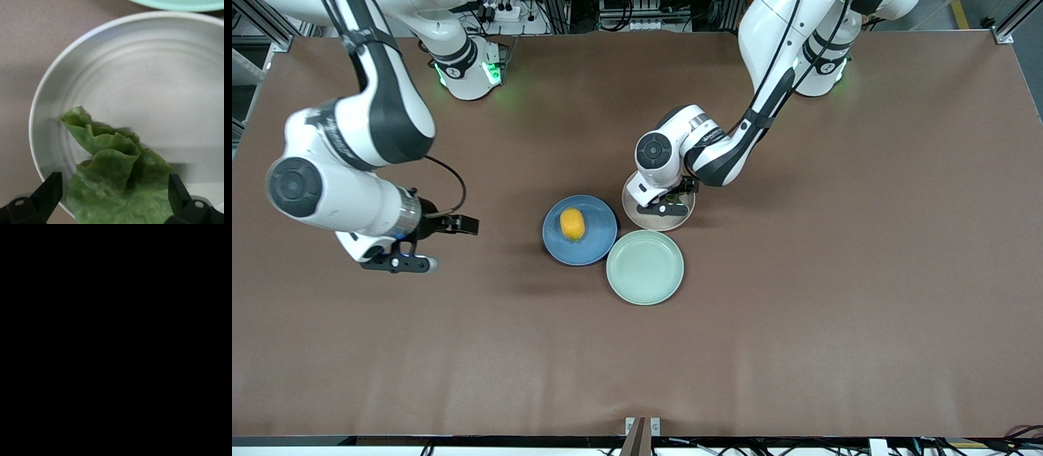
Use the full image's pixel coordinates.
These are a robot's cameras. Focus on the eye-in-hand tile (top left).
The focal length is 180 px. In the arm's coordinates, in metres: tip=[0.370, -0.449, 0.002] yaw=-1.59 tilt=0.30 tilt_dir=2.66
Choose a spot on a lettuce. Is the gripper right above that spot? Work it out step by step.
Lettuce: at (116, 182)
Spot straight below the gripper: (115, 182)
Offset right in the picture ≈ 0.004 m
Offset up in the picture ≈ 0.012 m
Picture right, in the arm's axes = (cos(yaw), sin(yaw)) = (cos(-1.59), sin(-1.59)) = (-0.019, -1.000)
Picture up, in the arm's axes = (-sin(yaw), cos(yaw)) = (1.000, -0.019)
Move = offset right × picture right + offset up × picture up = 0.004 × (-0.019, -1.000) + 0.012 × (1.000, -0.019) = (0.012, -0.004) m
New position = tip + move = (0.370, -0.449) + (0.012, -0.004) = (0.382, -0.453) m
Length of the move = √(0.012² + (-0.004)²) = 0.013 m
Lined up (within 0.02 m)? 0.013 < 0.02, so yes
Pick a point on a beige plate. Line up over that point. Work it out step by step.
Beige plate: at (186, 93)
Spot straight below the gripper: (115, 182)
Offset right in the picture ≈ 0.055 m
Offset up in the picture ≈ 0.083 m
Picture right, in the arm's axes = (cos(yaw), sin(yaw)) = (cos(-1.59), sin(-1.59)) = (-0.019, -1.000)
Picture up, in the arm's axes = (-sin(yaw), cos(yaw)) = (1.000, -0.019)
Move = offset right × picture right + offset up × picture up = 0.055 × (-0.019, -1.000) + 0.083 × (1.000, -0.019) = (0.082, -0.057) m
New position = tip + move = (0.370, -0.449) + (0.082, -0.057) = (0.452, -0.506) m
Length of the move = √(0.082² + (-0.057)²) = 0.100 m
Lined up to begin with (within 0.02 m)? 0.100 ≥ 0.02, so no
